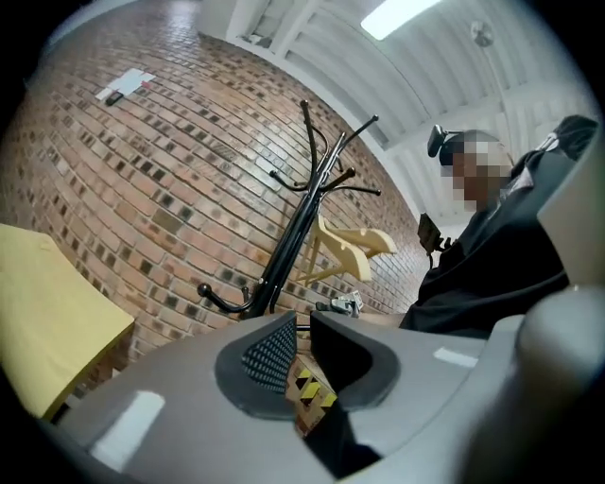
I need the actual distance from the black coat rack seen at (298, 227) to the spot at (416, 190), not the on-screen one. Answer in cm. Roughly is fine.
218

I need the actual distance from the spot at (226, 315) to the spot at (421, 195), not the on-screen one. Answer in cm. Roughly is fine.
250

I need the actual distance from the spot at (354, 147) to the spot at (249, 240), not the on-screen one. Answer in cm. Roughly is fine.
106

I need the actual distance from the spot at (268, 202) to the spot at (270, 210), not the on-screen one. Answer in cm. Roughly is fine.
3

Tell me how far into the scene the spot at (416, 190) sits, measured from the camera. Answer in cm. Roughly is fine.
162

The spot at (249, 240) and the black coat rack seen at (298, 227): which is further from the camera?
spot at (249, 240)

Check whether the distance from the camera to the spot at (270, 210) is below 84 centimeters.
yes

